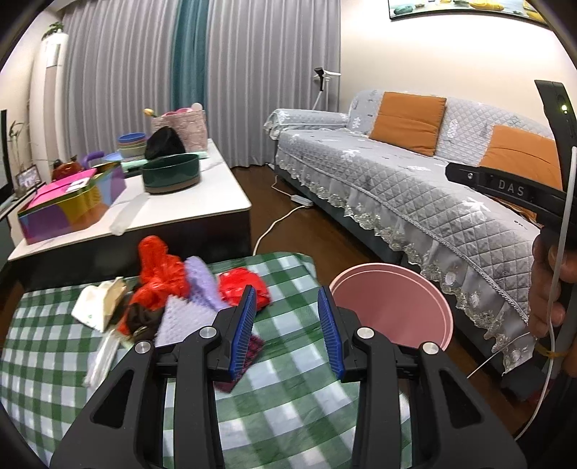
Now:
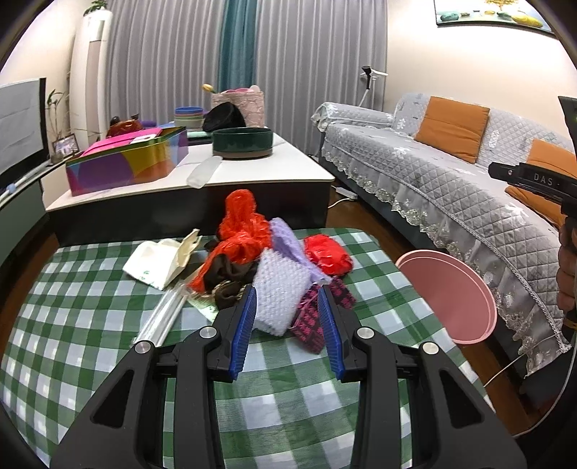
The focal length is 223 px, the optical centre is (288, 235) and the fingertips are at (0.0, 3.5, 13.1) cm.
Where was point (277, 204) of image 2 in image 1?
[204, 236]
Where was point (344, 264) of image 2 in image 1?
[259, 299]
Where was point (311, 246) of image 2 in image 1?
[224, 284]
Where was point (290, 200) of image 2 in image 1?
[215, 230]
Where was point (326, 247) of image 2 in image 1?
[238, 284]
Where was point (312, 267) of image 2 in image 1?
[223, 307]
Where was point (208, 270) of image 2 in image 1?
[127, 318]
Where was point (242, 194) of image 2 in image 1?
[149, 242]
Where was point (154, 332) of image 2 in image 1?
[97, 373]
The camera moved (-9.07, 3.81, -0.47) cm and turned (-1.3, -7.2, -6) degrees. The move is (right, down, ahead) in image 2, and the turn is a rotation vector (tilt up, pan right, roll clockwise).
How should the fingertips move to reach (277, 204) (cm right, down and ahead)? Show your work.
In image 1: (204, 236)
Lens distortion: too large to triangulate
Estimated depth ≈ 37.0 cm
Right of the camera = (x - centre x) * depth / focal length = (277 - 288) * 37.0 / 223 = -1.8 cm
Down from the camera = (y - centre y) * depth / focal length = (204 - 235) * 37.0 / 223 = -5.1 cm
From the fingertips = (right, down, depth) - fingertips = (-1.8, -5.1, 37.0) - (0.0, 3.5, 13.1) = (-1.8, -8.6, 23.9) cm
Between the fingers? no
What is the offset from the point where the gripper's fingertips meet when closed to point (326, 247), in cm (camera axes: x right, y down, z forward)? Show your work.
In image 1: (238, 284)
Lens distortion: small
Corrected for the turn = (238, 284) rotated by (1.3, 7.2, 6) degrees = (262, 274)
Shift in x = 262 - 326 = -64 px
Pixels from centre = 262 - 288 = -26 px
Depth = (focal length * move right - pixels from centre * move ahead) / shift = (223 * (-9.07) - (-26) * (-0.47)) / (-64) = (-2022.61 - 12.22) / (-64) = -2034.83 / (-64) = 31.8 cm
Right of the camera = (x - centre x) * depth / focal length = (326 - 288) * 31.8 / 223 = 5.4 cm
Down from the camera = (y - centre y) * depth / focal length = (247 - 235) * 31.8 / 223 = 1.7 cm
From the fingertips = (right, down, depth) - fingertips = (5.4, 1.7, 31.8) - (0.0, 3.5, 13.1) = (5.4, -1.8, 18.7) cm
Between the fingers? no
